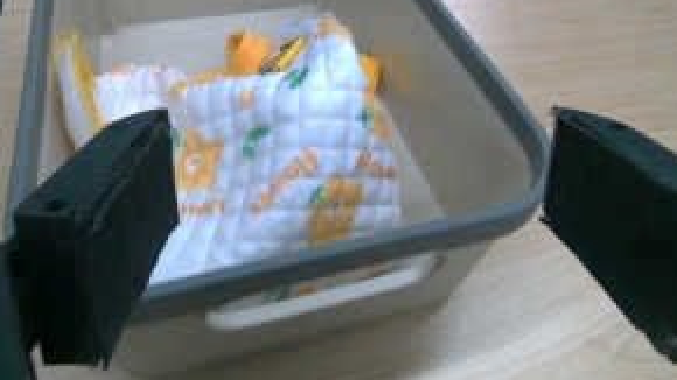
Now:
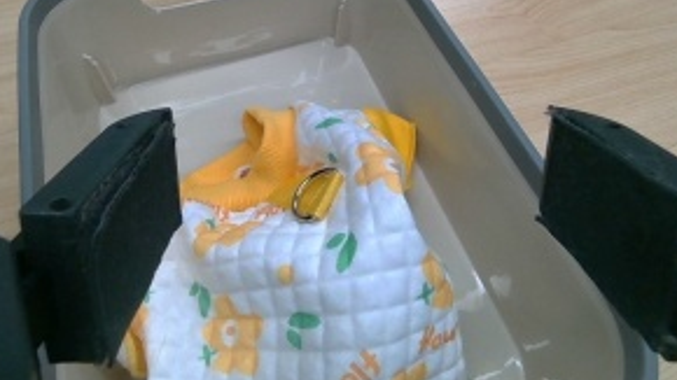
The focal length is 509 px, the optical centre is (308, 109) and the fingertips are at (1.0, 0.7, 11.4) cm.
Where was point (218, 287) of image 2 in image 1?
[188, 123]
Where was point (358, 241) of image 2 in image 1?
[310, 70]
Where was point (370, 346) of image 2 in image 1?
[311, 144]
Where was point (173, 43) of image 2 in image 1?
out of view
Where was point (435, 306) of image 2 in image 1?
[373, 133]
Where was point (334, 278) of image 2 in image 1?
[287, 95]
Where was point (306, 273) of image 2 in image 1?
[263, 95]
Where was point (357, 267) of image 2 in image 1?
[307, 85]
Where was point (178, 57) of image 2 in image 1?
[176, 1]
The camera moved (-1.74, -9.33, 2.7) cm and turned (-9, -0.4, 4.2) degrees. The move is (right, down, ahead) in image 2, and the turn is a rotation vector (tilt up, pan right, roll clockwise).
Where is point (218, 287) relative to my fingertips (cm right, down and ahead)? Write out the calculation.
In image 1: (188, 123)
Lens distortion: small
With the camera's turn undone = (188, 123) rotated by (9, 0.4, -4.2) degrees = (189, 52)
Disparity in y = 52 − 287 = -235 px
Pixels from centre = 52 − 109 = -57 px
Depth = (focal length × move down − pixels from centre × move ahead) ÷ disparity = (509 × (-9.33) − (-57) × 2.7) ÷ (-235) = (-4748.97 − (-153.9)) ÷ (-235) = -4595.07 ÷ (-235) = 19.6 cm
Right of the camera = (x − centre x) × depth ÷ focal length = (218 − 308) × 19.6 ÷ 509 = -3.5 cm
Down from the camera = (y − centre y) × depth ÷ focal length = (287 − 109) × 19.6 ÷ 509 = 6.9 cm
From the fingertips = (right, down, depth) − fingertips = (-3.5, 6.9, 19.6) − (1.0, 0.7, 11.4) = (-4.5, 6.2, 8.2) cm
Would the fingertips close on that exact spot? no
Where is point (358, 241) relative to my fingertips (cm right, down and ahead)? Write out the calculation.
In image 1: (310, 70)
Lens distortion: small
With the camera's turn undone = (310, 70) rotated by (9, 0.4, -4.2) degrees = (308, -12)
Disparity in y = -12 − 241 = -253 px
Pixels from centre = -12 − 109 = -121 px
Depth = (focal length × move down − pixels from centre × move ahead) ÷ disparity = (509 × (-9.33) − (-121) × 2.7) ÷ (-253) = (-4748.97 − (-326.7)) ÷ (-253) = -4422.27 ÷ (-253) = 17.5 cm
Right of the camera = (x − centre x) × depth ÷ focal length = (358 − 308) × 17.5 ÷ 509 = 1.7 cm
Down from the camera = (y − centre y) × depth ÷ focal length = (241 − 109) × 17.5 ÷ 509 = 4.5 cm
From the fingertips = (right, down, depth) − fingertips = (1.7, 4.5, 17.5) − (1.0, 0.7, 11.4) = (0.7, 3.8, 6.1) cm
Would the fingertips close on that exact spot? no
